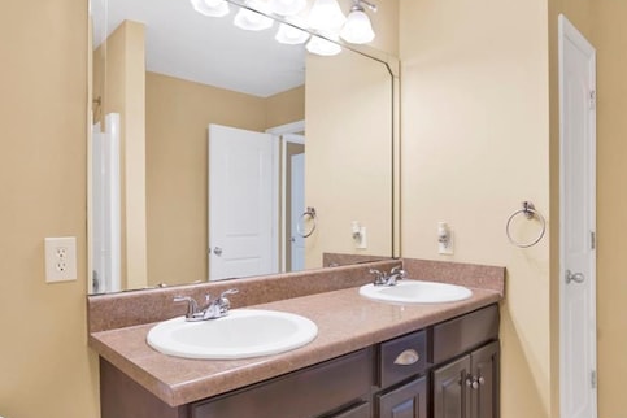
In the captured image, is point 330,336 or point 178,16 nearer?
point 330,336

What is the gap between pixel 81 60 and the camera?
121 centimetres

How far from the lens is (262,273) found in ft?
5.44

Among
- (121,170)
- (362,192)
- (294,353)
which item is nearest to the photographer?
(294,353)

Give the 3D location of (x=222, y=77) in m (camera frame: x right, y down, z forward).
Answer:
(-0.34, -0.50, 1.63)

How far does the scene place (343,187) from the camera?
2122 millimetres

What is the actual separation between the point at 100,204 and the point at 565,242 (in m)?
1.84

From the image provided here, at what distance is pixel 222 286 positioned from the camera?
1.49 meters

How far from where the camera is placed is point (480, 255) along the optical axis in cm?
193

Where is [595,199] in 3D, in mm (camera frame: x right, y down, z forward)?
(1465, -49, 2244)

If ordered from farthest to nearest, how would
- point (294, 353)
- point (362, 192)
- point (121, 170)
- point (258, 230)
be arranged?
point (362, 192), point (258, 230), point (121, 170), point (294, 353)

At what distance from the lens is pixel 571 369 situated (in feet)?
6.40

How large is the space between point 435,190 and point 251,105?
3.23ft

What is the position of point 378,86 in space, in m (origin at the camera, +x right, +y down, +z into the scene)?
(0.33, -0.63, 2.22)

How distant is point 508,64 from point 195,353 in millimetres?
1720

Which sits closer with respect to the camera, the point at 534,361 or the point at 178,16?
the point at 178,16

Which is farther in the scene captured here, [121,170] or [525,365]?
[525,365]

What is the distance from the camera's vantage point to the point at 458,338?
160 cm

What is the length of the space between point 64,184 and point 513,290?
5.65 feet

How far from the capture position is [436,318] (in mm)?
1454

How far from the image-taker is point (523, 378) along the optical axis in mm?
1786

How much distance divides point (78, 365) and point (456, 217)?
64.0 inches

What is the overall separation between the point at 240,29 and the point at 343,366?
1.28 meters
